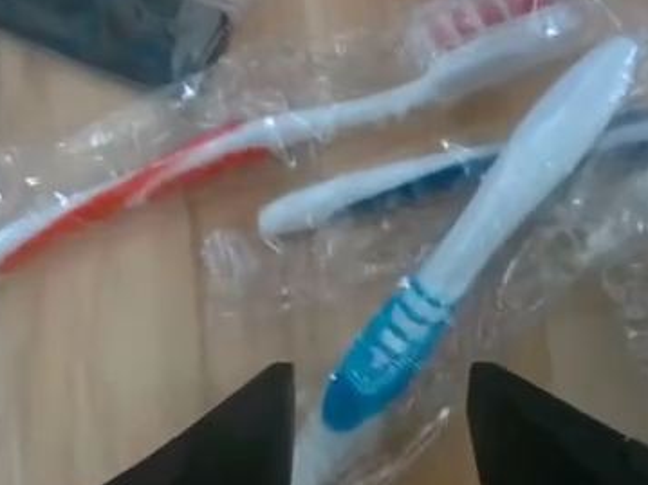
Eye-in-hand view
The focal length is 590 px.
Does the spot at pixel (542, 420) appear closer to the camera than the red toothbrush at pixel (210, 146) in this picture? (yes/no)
yes
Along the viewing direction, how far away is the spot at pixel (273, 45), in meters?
0.15 m
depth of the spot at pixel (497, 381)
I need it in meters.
0.09 m
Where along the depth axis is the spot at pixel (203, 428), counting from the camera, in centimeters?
7 cm
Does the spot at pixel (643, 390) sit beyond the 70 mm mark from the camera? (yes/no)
yes
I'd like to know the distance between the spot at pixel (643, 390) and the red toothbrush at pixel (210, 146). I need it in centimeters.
11 cm
